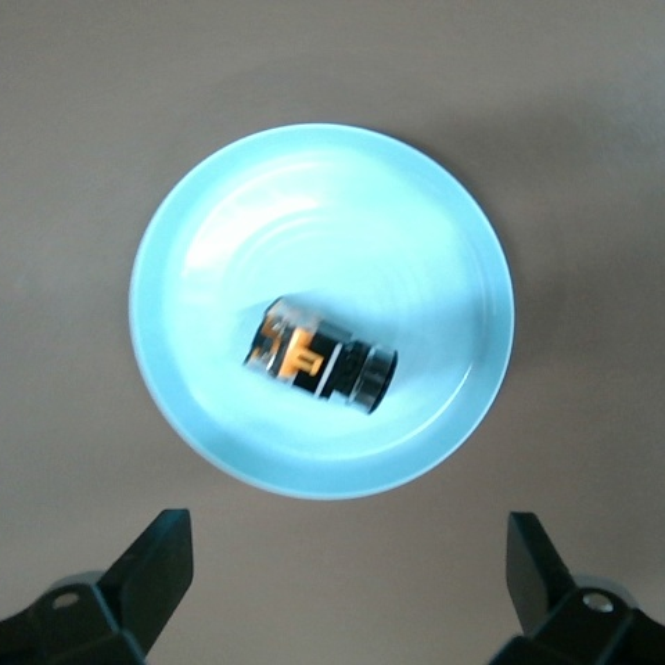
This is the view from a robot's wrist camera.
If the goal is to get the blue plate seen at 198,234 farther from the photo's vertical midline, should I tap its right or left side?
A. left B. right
B
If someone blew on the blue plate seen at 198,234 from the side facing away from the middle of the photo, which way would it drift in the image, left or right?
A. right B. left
A
